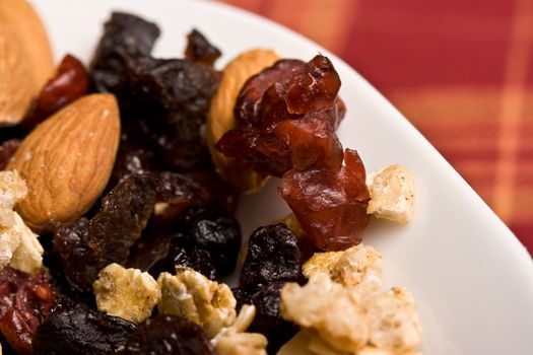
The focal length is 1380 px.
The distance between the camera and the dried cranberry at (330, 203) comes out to 0.196 meters.
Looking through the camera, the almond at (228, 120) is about 0.214 meters away.
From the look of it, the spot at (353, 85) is 0.221 meters from the camera.
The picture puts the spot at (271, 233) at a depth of 0.196 meters.
